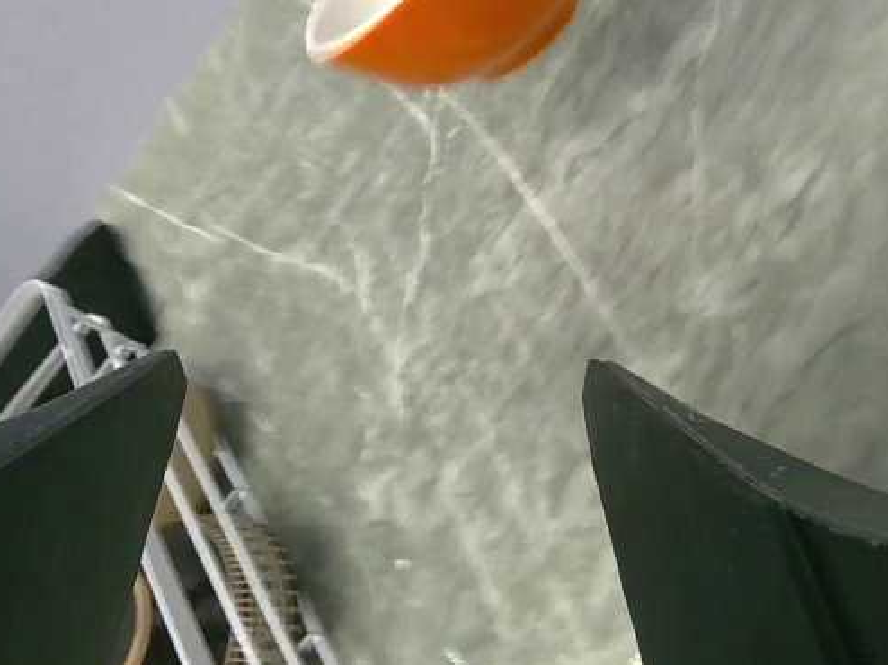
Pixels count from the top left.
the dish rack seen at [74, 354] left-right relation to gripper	Left
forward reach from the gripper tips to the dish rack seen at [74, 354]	9.9 cm
